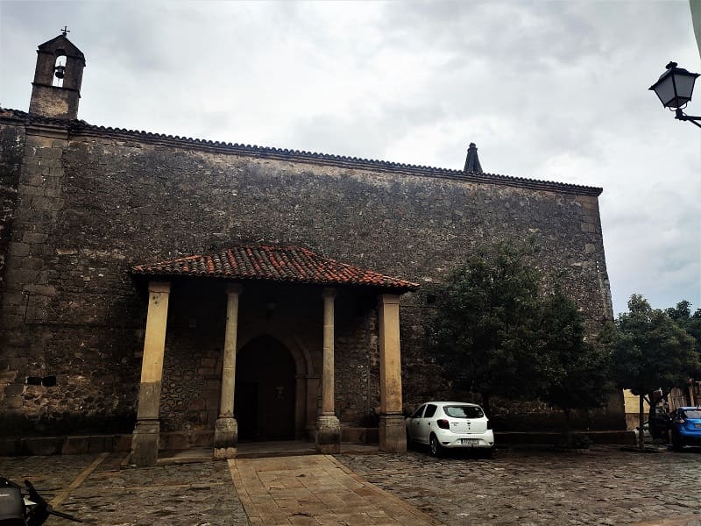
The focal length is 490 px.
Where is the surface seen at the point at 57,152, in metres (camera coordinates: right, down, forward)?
(-8.32, -3.12, 14.02)

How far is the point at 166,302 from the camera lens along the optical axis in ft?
37.5

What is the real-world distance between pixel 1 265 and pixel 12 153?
3.21 m

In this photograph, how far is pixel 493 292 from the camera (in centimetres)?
1362

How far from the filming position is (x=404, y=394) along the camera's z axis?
49.3 ft

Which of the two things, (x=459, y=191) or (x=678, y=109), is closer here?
(x=678, y=109)

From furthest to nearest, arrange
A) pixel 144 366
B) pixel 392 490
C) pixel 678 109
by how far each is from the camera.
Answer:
1. pixel 144 366
2. pixel 392 490
3. pixel 678 109

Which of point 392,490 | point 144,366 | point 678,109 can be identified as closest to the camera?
point 678,109

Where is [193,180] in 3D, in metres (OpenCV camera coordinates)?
(-4.75, -2.50, 14.93)

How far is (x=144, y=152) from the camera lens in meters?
14.8

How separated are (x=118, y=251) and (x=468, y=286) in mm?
9812

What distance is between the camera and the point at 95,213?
13836 millimetres

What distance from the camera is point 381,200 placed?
1650 cm

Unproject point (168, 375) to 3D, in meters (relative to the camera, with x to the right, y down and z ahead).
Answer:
(-4.78, 2.96, 12.98)

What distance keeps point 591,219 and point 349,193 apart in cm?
956

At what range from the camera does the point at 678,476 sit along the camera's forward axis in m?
9.34

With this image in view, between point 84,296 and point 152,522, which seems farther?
point 84,296

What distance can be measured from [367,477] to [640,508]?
427 centimetres

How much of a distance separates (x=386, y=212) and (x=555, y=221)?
6.66 meters

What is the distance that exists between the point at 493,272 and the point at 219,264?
24.7 feet

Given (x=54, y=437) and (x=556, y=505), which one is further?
(x=54, y=437)

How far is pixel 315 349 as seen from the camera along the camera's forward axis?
14203 mm

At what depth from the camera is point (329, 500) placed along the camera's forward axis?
7262 mm
